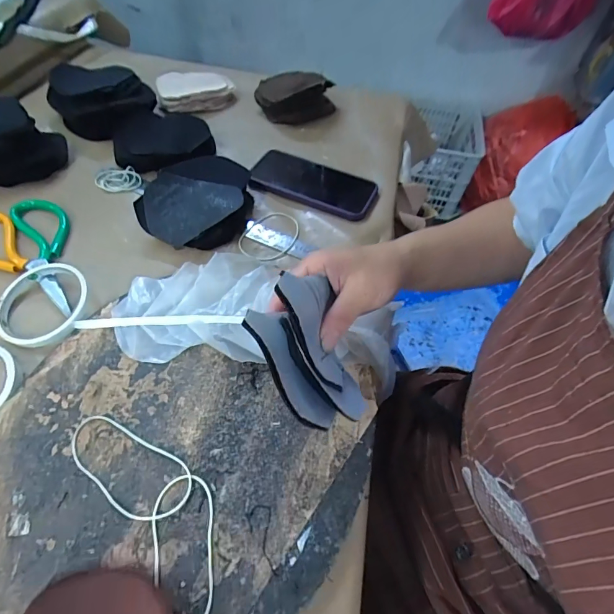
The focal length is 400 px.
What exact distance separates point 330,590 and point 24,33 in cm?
70.6

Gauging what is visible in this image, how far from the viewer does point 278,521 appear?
0.286 m

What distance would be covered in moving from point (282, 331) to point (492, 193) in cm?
127.2

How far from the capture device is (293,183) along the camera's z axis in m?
0.511

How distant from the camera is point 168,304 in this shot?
0.374 m

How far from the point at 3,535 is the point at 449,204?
1.457 m

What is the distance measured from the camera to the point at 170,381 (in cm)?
34.2

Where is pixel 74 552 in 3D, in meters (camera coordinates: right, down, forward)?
(-0.155, 0.164, 0.264)

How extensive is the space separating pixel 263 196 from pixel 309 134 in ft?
0.577

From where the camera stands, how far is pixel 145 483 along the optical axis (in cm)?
29.5

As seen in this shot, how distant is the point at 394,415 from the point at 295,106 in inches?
18.18

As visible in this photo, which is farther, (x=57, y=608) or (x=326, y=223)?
(x=326, y=223)

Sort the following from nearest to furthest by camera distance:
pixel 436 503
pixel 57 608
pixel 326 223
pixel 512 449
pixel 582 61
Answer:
pixel 57 608, pixel 512 449, pixel 436 503, pixel 326 223, pixel 582 61

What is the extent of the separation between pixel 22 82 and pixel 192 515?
791 mm

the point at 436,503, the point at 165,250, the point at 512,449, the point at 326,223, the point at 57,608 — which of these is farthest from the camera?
the point at 326,223

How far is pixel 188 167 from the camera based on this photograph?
0.474 m

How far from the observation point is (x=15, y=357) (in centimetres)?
35.5

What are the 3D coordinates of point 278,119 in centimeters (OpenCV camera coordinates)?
(-4.4, -28.4, 59.9)

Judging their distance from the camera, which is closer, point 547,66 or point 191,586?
point 191,586

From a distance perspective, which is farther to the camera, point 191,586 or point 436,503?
point 436,503

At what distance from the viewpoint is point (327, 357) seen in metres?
0.282

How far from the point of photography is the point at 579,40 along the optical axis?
1.133 metres

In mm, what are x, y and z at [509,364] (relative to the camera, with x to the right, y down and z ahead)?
(142, 41, 277)
